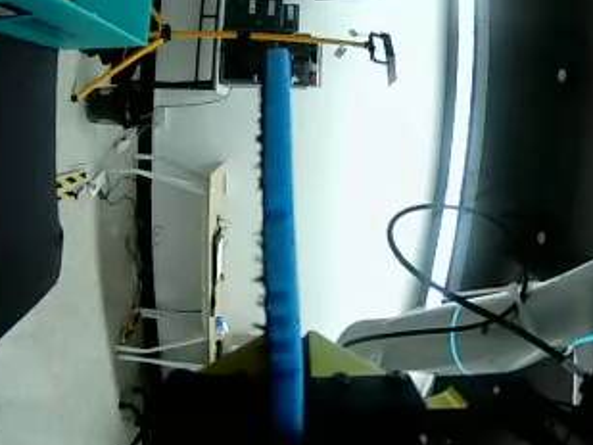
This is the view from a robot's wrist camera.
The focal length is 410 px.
Of the spot at pixel (x=104, y=131) and the spot at pixel (x=173, y=171), nearest the camera position is the spot at pixel (x=104, y=131).
The spot at pixel (x=204, y=102) appears at a camera distance of 9.5 ft.
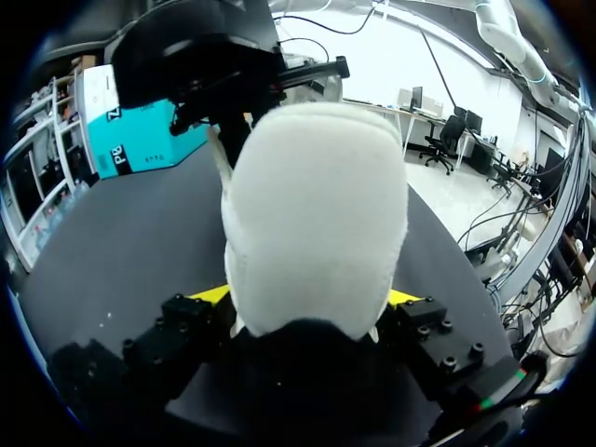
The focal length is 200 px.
Of the spot at pixel (x=389, y=107) and the spot at pixel (x=348, y=188), nearest the camera position is the spot at pixel (x=348, y=188).
The spot at pixel (x=413, y=102) appears at a camera distance of 7.6 ft.
